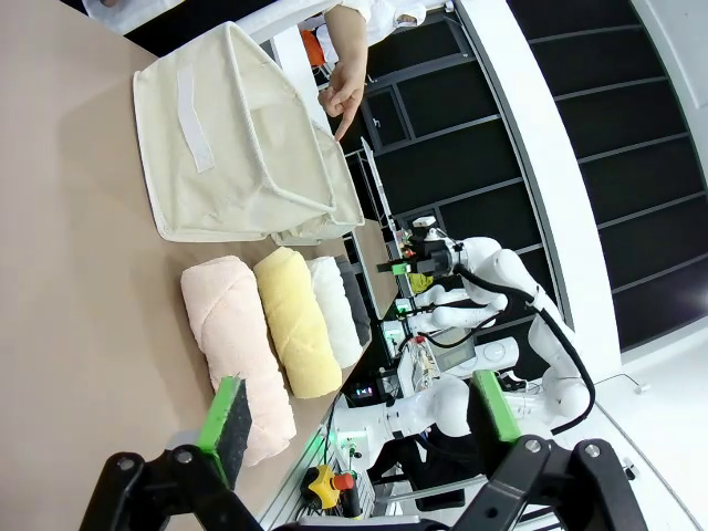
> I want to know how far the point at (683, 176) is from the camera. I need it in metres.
The point at (683, 176) sits about 3.281 metres away.
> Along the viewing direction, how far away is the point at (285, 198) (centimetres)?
Estimated at 42.1 centimetres.
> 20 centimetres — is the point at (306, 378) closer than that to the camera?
no
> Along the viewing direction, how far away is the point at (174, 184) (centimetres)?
The depth is 38.6 centimetres.
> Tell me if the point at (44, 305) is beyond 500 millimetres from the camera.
no
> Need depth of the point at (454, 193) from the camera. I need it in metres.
Around 4.087 metres.
